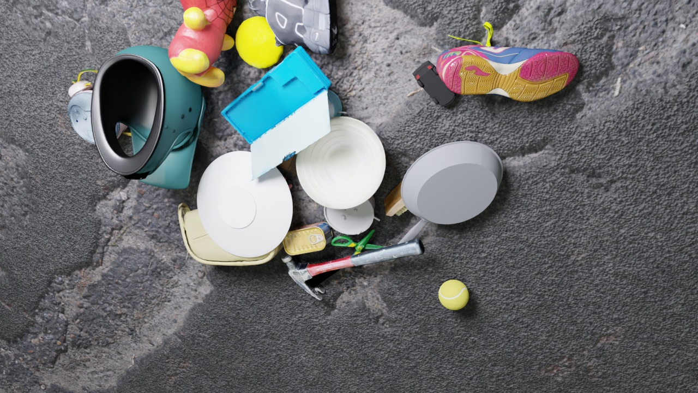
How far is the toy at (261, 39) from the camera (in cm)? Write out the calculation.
Opposite edges: (243, 21), (271, 66)
Actual size ≈ 10.0 cm
Apparent size = √((271 - 243)² + (66 - 21)²) = 53 px
Focal length ≈ 500 px
Distance from the camera = focal length × actual size / apparent size = 500 × 10.0 / 53 = 94.3 cm
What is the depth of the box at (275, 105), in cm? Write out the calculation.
Opposite edges: (301, 46), (252, 179)
Actual size ≈ 27.0 cm
Apparent size = √((301 - 252)² + (179 - 46)²) = 142 px
Distance from the camera = focal length × actual size / apparent size = 500 × 27.0 / 142 = 95.1 cm
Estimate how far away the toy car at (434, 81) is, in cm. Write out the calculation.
Opposite edges: (419, 66), (449, 104)
Actual size ≈ 8.9 cm
Apparent size = √((449 - 419)² + (104 - 66)²) = 48 px
Distance from the camera = focal length × actual size / apparent size = 500 × 8.9 / 48 = 92.7 cm
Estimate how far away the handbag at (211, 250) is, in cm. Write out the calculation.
Opposite edges: (177, 206), (280, 250)
Actual size ≈ 25.4 cm
Apparent size = √((280 - 177)² + (250 - 206)²) = 112 px
Distance from the camera = focal length × actual size / apparent size = 500 × 25.4 / 112 = 113.4 cm
